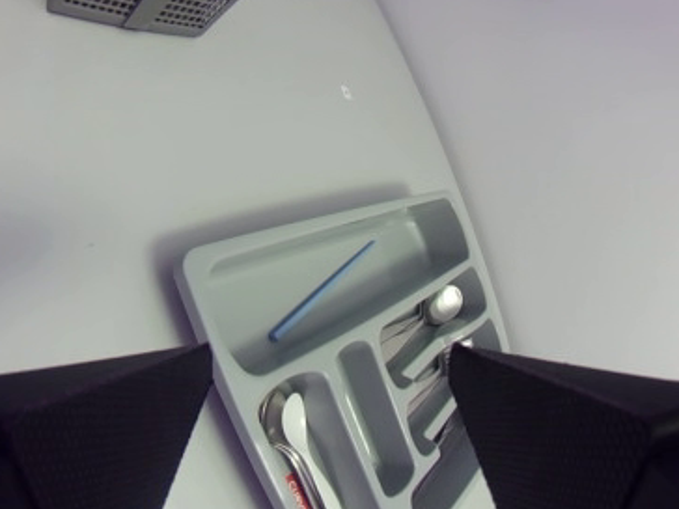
Of the two, point <485, 377> and point <180, 304>, the one nearest the camera is point <485, 377>.
Of the two, point <424, 275> and point <506, 319>, the one nearest the camera is point <424, 275>.
Of the two, point <213, 407> and point <446, 258>, the one nearest the camera is point <213, 407>.
Measured in 3D, the distance from point <213, 407> to point <446, 258> is 34 cm.
As the crow flies, point <485, 377> to point <424, 275> is 38 cm.
